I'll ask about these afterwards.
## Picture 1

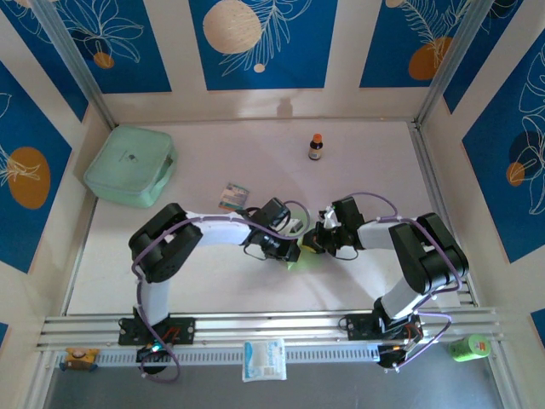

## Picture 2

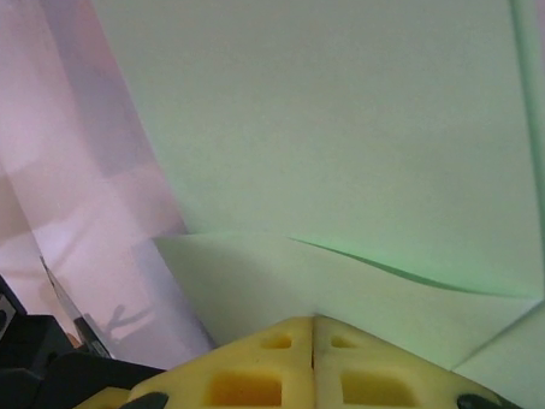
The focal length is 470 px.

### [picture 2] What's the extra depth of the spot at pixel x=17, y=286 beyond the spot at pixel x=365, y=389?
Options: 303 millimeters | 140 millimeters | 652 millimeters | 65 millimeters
652 millimeters

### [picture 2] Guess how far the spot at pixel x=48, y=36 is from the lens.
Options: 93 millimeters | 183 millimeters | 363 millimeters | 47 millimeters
183 millimeters

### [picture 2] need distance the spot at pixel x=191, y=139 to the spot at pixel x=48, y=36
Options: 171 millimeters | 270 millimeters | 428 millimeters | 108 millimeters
108 millimeters

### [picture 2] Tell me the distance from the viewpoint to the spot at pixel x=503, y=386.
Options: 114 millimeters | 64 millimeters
64 millimeters

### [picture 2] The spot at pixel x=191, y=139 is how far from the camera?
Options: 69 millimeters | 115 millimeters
115 millimeters

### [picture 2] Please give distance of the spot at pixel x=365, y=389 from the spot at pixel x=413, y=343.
10 millimeters

